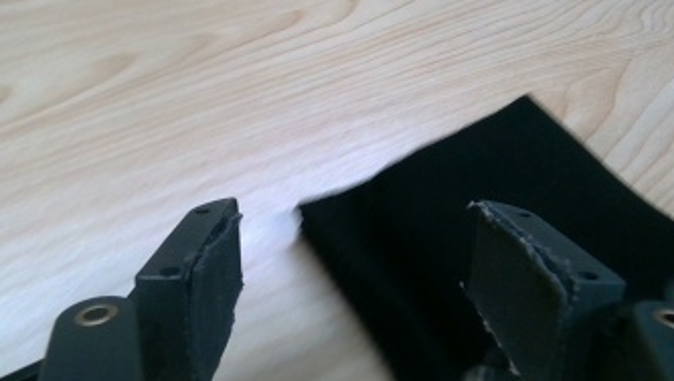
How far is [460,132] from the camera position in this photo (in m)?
0.197

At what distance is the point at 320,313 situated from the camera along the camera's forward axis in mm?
147

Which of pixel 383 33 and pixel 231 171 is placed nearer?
pixel 231 171

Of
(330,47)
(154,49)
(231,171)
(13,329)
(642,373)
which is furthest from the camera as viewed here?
(330,47)

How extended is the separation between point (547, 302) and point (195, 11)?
0.201 m

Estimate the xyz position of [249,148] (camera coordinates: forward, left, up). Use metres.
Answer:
(0.175, 0.035, 0.017)

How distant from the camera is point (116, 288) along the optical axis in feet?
0.450

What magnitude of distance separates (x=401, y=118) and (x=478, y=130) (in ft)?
0.112

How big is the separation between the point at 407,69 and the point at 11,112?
0.559 ft

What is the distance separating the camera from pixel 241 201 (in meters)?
0.162

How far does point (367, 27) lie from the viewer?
22.7cm

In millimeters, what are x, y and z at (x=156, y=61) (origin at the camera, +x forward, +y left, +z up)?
(189, 79, 56)

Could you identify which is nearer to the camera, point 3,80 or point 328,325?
point 328,325

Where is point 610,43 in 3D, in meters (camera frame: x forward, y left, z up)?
(0.260, -0.155, 0.083)

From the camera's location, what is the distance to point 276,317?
0.469 ft

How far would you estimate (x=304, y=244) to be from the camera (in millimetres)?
159

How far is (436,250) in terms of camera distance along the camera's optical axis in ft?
0.512

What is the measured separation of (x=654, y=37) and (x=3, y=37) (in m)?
0.343

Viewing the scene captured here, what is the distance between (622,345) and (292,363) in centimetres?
9.7

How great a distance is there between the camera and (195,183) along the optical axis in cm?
16.3

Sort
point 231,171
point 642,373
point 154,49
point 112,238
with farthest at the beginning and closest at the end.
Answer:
point 154,49, point 231,171, point 112,238, point 642,373

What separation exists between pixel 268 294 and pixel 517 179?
0.367 feet

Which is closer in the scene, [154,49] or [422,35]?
[154,49]
